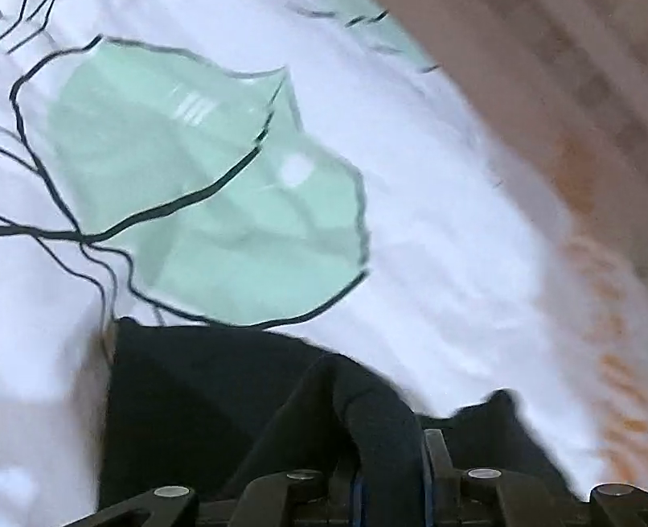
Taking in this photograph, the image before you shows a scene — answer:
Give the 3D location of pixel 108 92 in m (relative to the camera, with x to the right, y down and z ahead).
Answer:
(-0.120, -0.095, 0.307)

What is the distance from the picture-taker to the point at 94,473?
0.167 meters

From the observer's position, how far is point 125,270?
229 millimetres

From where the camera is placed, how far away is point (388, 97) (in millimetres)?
544

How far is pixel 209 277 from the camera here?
273mm

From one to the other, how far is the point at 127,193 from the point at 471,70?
661mm

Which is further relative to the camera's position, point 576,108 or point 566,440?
point 576,108

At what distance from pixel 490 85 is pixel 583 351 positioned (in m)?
0.463

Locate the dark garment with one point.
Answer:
(211, 409)

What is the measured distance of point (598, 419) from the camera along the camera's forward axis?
446 millimetres

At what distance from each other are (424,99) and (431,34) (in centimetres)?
23.7

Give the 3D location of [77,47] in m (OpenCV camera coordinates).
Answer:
(-0.147, -0.128, 0.316)

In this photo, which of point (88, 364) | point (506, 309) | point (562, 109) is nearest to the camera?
point (88, 364)

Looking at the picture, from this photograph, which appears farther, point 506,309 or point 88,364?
point 506,309

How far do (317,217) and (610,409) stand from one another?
1.050 feet

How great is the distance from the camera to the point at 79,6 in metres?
0.335

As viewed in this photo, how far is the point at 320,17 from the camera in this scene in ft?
1.896

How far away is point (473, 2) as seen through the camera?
95.1 centimetres
